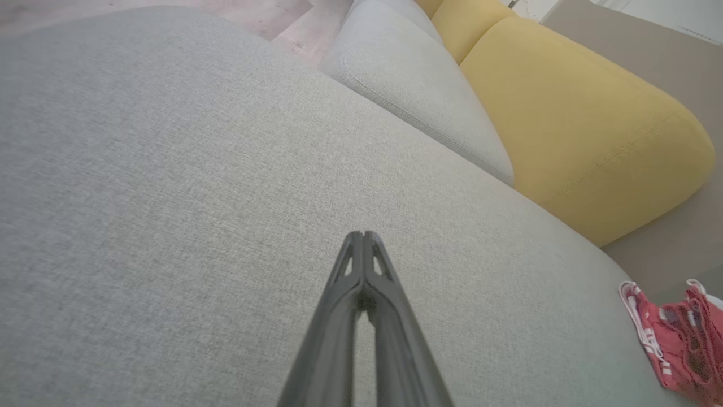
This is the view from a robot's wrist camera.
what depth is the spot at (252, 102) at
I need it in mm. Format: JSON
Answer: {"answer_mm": 262}
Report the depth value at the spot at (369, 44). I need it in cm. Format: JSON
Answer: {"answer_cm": 70}
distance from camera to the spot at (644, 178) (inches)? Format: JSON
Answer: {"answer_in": 23}
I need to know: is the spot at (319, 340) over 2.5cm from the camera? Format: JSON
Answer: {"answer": true}
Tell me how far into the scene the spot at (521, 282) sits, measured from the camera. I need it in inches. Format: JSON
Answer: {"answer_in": 12}
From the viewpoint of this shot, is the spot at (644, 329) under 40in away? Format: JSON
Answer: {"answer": true}
